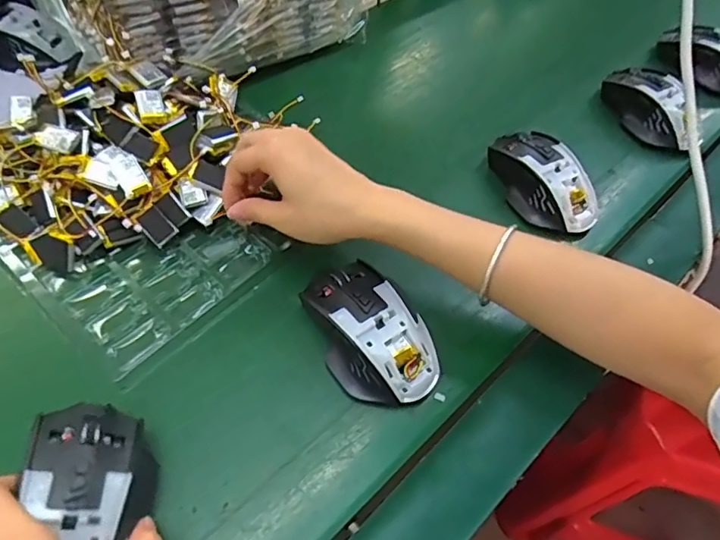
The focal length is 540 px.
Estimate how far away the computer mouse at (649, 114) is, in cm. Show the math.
Endpoints: (600, 96), (684, 96)
Physical size ≈ 8.5 cm
Size in the image = 684 - 600 = 84 px
Distance = focal length * physical size / size in the image = 540 * 8.5 / 84 = 54.6 cm
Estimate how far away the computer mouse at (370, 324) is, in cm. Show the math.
Endpoints: (345, 264), (401, 406)
Physical size ≈ 10.8 cm
Size in the image = sqrt((401 - 345)^2 + (406 - 264)^2) = 153 px
Distance = focal length * physical size / size in the image = 540 * 10.8 / 153 = 38.1 cm
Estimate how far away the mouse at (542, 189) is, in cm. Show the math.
Endpoints: (518, 131), (572, 234)
Physical size ≈ 10.3 cm
Size in the image = sqrt((572 - 518)^2 + (234 - 131)^2) = 116 px
Distance = focal length * physical size / size in the image = 540 * 10.3 / 116 = 47.9 cm
